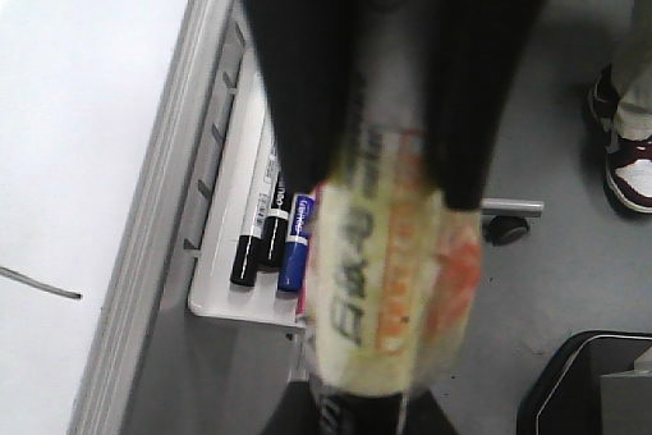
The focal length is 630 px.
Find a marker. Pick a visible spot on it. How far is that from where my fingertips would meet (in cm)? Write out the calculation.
Where the fingertips would meet: at (356, 430), depth ≈ 11.6 cm
Marker: at (246, 264), depth ≈ 40.3 cm
Ahead = object depth − fingertip depth = 40.3 − 11.6 = 28.7 cm
Right of the fingertips ≈ -7.2 cm
Down from the fingertips ≈ -2.4 cm
Total distance = √(ahead² + right² + down²) = √(28.7² + (-7.2)² + (-2.4)²) = 29.7 cm
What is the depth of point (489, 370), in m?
1.042
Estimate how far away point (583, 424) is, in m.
0.873
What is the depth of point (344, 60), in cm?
7.5
